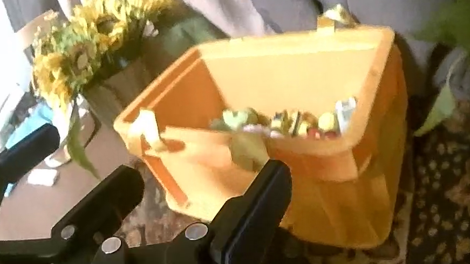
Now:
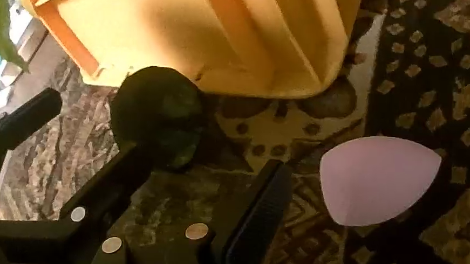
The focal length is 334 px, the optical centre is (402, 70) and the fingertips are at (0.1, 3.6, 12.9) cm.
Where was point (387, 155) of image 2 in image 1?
out of view
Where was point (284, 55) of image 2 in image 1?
[358, 223]
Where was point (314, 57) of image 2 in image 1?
[374, 222]
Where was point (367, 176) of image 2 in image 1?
out of view
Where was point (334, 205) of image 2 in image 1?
out of view
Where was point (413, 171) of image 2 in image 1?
out of view
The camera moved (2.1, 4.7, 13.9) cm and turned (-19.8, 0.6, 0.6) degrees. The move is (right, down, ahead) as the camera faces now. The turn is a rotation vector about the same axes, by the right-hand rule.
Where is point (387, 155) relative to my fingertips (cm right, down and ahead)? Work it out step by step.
In image 1: out of view, so can't triangulate
Depth ≈ 13.1 cm
Right of the camera = (x - centre x) · depth / focal length = (387 - 402) · 13.1 / 334 = -0.6 cm
Down from the camera = (y - centre y) · depth / focal length = (155 - 70) · 13.1 / 334 = 3.3 cm
From the fingertips = (right, down, depth) - fingertips = (-0.6, 3.3, 13.1) - (0.1, 3.6, 12.9) = (-0.7, -0.3, 0.2) cm
Is that point where the fingertips would close? yes
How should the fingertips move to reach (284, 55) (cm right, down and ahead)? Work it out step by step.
In image 1: (358, 223)
Lens distortion: noticeable, but triangulation still works here
With the camera's turn undone = (358, 223) rotated by (19.8, -0.6, -0.6) degrees = (359, 99)
Parallax in x = 359 - 284 = 75 px
Pixels from centre = 359 - 402 = -43 px
Depth = (focal length · move right - pixels from centre · move ahead) / parallax = (334 · 2.1 - (-43) · 13.9) / 75 = (701.4 - (-597.7)) / 75 = 1299.1 / 75 = 17.3 cm
Right of the camera ≈ -6.4 cm
Down from the camera ≈ -0.8 cm
From the fingertips = (right, down, depth) - fingertips = (-6.4, -0.8, 17.3) - (0.1, 3.6, 12.9) = (-6.5, -4.4, 4.4) cm
Is that point where the fingertips would close? no
